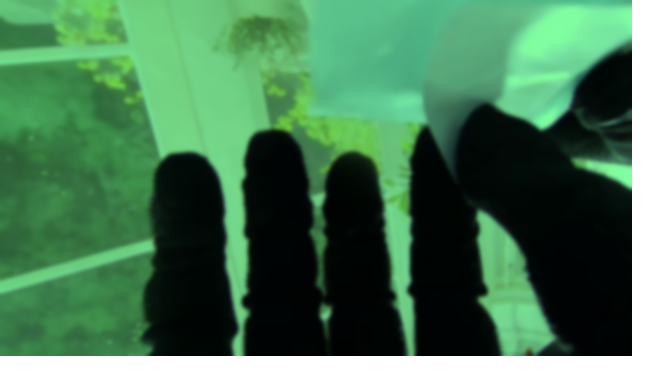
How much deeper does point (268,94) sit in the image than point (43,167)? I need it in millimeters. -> 95
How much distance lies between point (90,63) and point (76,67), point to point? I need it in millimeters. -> 13
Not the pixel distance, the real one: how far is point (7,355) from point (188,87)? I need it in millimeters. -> 332
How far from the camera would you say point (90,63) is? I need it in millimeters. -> 360
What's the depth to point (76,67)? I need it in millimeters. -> 356
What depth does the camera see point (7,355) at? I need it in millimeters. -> 361
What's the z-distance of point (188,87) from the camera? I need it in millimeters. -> 407
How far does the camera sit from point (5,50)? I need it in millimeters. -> 331
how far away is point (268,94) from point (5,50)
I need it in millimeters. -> 252
